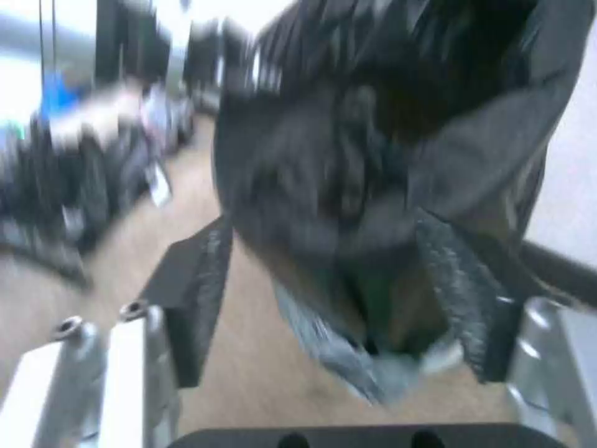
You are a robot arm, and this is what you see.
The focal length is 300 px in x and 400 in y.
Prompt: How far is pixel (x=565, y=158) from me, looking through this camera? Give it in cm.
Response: 46.3 centimeters

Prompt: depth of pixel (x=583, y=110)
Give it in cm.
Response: 42.3 centimeters

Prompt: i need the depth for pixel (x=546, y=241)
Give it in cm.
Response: 54.1 centimeters

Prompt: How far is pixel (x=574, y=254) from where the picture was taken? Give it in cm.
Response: 51.7 centimeters

